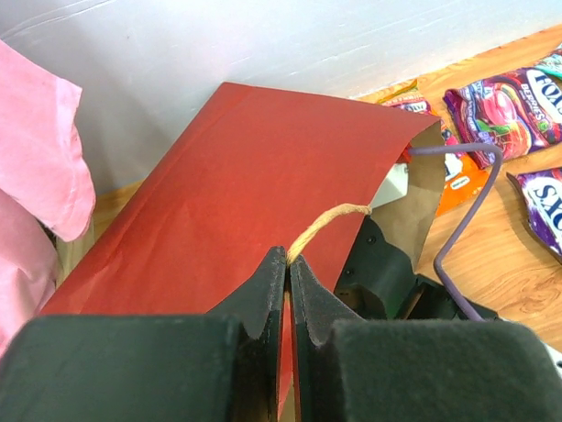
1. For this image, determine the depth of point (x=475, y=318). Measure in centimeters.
24.8 cm
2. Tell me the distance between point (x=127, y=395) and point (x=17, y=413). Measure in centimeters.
0.9 cm
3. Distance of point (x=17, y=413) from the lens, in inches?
1.2 in
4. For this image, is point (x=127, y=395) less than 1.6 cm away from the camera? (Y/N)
N
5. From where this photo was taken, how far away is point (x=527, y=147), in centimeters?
42.0 cm
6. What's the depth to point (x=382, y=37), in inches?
17.8 in
